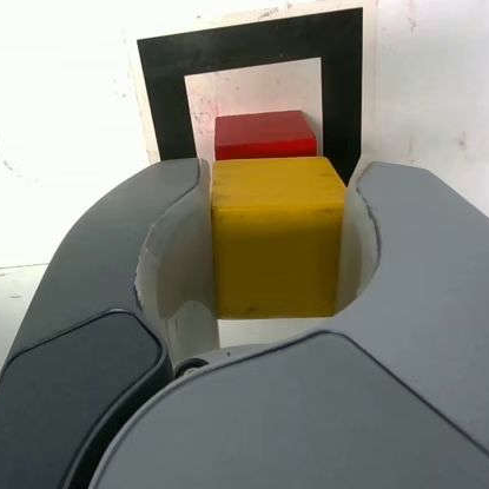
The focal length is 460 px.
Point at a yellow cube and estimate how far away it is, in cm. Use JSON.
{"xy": [277, 235], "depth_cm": 11.7}
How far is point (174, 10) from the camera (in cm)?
19.5
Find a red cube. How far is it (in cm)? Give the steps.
Location: (265, 136)
Endpoints: (215, 137), (315, 132)
Span in pixels = sqrt((315 - 215)^2 + (137 - 132)^2) = 100 px
Physical span: about 4.0 cm
Depth = focal length * physical span / span in pixels = 460 * 4.0 / 100 = 18.4 cm
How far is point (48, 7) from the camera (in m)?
0.195
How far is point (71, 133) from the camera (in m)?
0.222
